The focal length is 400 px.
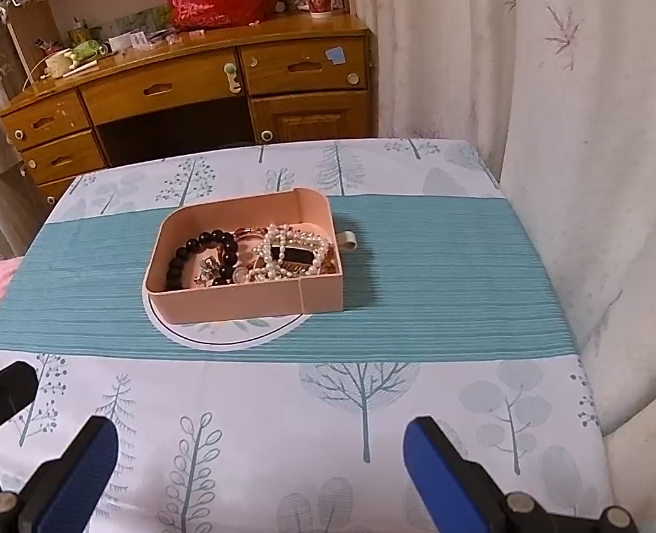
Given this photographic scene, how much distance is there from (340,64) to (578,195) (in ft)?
2.705

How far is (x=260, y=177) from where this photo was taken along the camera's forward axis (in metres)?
0.517

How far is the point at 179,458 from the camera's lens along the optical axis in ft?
0.851

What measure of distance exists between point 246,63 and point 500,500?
108.9cm

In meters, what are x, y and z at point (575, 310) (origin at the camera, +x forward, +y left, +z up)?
(0.348, -0.258, -0.036)

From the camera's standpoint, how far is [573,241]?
0.345 meters

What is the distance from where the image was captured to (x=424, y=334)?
33.6 cm

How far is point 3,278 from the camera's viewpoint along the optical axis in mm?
587

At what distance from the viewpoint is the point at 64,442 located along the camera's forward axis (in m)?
0.261

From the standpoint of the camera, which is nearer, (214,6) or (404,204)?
(404,204)

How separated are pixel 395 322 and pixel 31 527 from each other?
320 mm

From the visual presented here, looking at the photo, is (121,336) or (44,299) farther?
(44,299)

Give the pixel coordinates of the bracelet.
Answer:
[199, 248]

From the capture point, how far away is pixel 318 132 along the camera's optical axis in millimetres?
1117

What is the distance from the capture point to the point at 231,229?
430 mm

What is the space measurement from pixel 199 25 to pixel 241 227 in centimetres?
95.9

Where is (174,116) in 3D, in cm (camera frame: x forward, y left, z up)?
(136.6, 56.7, 60.0)

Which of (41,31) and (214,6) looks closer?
(214,6)
